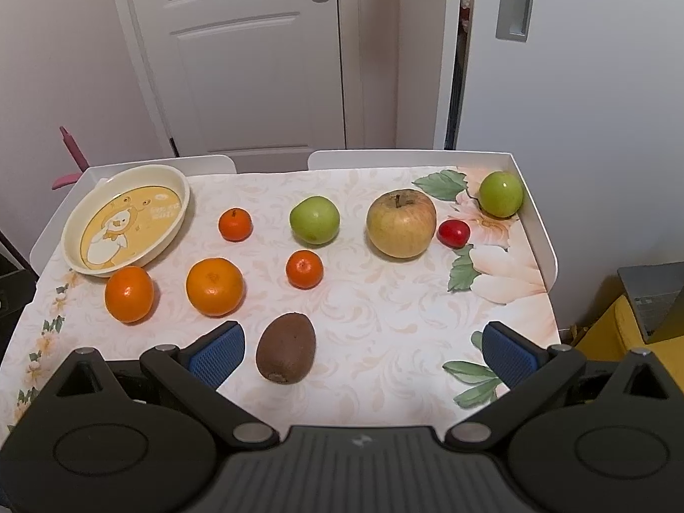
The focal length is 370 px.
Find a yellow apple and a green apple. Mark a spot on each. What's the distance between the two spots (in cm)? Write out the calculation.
Yellow apple: pixel (401, 222), depth ~ 35.6 cm
Green apple: pixel (315, 220), depth ~ 38.3 cm
Gap across the image ~ 8.6 cm
Depth gap = 38.3 - 35.6 = 2.7 cm
Straight-line distance = sqrt(gap across the image**2 + depth gap**2) = sqrt(8.6**2 + 2.7**2) = 9.0 cm
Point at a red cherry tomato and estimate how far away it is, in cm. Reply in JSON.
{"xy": [453, 232], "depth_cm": 39.4}
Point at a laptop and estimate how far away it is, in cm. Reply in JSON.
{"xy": [675, 310], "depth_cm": 52.2}
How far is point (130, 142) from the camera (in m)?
1.221
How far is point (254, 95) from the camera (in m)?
1.311
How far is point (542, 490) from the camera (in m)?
0.039
